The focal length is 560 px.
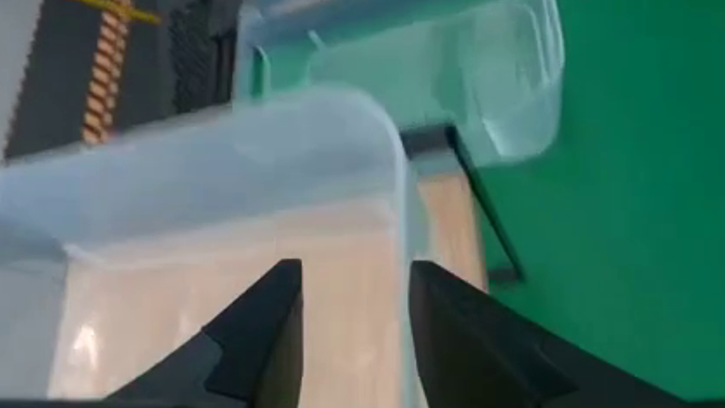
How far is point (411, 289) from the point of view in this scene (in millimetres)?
108

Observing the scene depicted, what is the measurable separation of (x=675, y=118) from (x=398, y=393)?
25.3cm

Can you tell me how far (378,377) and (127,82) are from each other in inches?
65.43

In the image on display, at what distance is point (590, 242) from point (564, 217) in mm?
20

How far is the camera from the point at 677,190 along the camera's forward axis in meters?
0.323

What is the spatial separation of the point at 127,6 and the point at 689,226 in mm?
1873

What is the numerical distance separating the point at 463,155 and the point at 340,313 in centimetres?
7.1

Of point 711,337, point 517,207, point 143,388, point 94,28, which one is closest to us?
point 143,388

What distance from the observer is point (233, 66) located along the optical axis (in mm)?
459

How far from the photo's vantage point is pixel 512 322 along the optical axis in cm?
8.0

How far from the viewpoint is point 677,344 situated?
29.7 centimetres

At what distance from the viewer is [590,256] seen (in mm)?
327

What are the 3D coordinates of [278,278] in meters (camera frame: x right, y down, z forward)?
(-0.014, 0.013, 0.095)

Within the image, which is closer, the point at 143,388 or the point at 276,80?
the point at 143,388

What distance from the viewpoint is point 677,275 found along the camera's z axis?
12.12 inches

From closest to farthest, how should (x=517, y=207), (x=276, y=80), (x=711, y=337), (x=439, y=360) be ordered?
(x=439, y=360) → (x=711, y=337) → (x=517, y=207) → (x=276, y=80)

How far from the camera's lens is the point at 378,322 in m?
0.187

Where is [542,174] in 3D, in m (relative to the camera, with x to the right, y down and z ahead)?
(0.108, -0.018, 0.355)

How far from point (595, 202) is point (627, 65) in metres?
0.092

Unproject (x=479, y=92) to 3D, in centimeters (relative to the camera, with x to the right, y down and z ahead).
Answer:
(7.7, -7.4, 38.3)

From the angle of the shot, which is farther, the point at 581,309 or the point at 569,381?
the point at 581,309

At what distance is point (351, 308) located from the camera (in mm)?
191

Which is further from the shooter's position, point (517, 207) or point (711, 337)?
point (517, 207)
